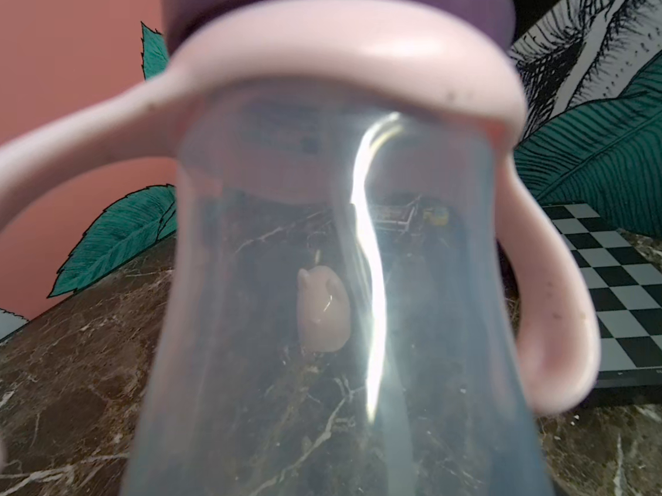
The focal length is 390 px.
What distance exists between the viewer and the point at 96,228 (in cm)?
55.9

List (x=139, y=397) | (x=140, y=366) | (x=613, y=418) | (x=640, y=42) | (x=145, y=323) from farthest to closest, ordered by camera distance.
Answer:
(x=640, y=42)
(x=145, y=323)
(x=140, y=366)
(x=139, y=397)
(x=613, y=418)

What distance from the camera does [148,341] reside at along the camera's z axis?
442 millimetres

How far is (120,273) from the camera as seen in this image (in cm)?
54.5

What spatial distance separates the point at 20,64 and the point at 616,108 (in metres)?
0.759

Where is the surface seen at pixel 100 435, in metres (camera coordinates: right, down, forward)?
(-0.209, 0.159, 0.355)

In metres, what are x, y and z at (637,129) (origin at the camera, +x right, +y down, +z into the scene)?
(0.422, -0.153, 0.548)

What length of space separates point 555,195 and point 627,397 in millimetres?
386

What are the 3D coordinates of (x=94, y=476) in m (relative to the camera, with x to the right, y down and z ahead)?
(-0.197, 0.178, 0.326)

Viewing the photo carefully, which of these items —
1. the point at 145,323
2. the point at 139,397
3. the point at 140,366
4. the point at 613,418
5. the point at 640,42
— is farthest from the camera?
the point at 640,42

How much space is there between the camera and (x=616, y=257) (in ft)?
1.504

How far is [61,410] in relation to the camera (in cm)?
37.8

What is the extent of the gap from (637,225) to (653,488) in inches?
17.00

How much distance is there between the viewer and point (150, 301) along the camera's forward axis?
1.620 ft

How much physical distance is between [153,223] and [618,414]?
2.061ft

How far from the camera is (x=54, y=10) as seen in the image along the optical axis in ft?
1.530

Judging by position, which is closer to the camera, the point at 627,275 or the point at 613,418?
the point at 613,418

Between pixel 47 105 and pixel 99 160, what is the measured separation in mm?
547

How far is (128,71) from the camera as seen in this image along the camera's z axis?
0.551 m

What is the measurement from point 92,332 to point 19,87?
28.0cm

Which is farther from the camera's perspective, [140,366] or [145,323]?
[145,323]

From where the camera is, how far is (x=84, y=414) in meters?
0.373
